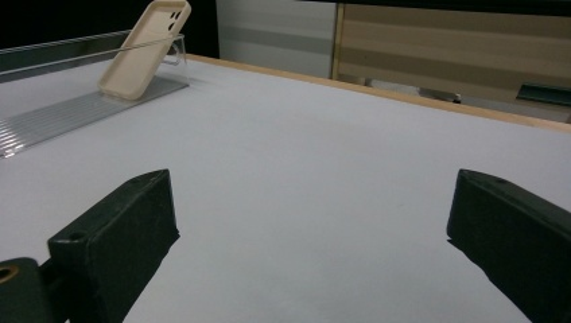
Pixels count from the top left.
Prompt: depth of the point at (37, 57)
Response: 34.5 centimetres

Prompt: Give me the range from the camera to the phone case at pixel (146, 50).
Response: 38.6 centimetres

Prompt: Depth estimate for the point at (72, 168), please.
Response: 26.3 centimetres

